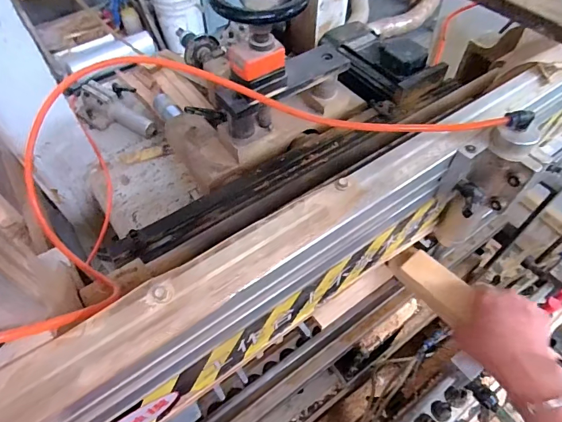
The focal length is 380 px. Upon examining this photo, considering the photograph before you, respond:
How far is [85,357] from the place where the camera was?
244 mm

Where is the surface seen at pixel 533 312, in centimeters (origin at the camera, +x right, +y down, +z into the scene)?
(25.3, 10.1, 38.4)

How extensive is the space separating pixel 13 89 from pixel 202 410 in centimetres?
58.6

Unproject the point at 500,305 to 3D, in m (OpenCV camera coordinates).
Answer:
(0.229, 0.099, 0.400)

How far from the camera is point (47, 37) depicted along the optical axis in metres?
2.390

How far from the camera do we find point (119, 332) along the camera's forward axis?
0.251 meters

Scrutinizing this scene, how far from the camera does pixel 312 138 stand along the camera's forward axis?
628 millimetres

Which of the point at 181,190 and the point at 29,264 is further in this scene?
the point at 181,190

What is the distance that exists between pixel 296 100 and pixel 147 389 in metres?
0.493

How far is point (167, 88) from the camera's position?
91.6 cm

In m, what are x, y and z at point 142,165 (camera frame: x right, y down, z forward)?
(-0.295, -0.096, 0.817)

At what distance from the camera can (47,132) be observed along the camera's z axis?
2.369 feet

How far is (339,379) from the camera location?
86.2 centimetres

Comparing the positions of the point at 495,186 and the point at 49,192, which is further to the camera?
the point at 49,192

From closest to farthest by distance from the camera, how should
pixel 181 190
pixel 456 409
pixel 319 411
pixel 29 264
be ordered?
pixel 29 264
pixel 456 409
pixel 181 190
pixel 319 411

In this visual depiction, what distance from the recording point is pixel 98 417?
28.2cm

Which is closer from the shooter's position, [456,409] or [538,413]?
[538,413]

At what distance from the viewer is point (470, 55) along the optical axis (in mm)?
704

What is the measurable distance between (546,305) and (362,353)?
0.996ft

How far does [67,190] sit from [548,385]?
0.855m

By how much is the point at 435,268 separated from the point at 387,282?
0.073 meters

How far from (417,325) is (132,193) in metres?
0.726

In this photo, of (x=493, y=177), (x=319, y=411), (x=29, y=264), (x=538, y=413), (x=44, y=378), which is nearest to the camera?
(x=44, y=378)
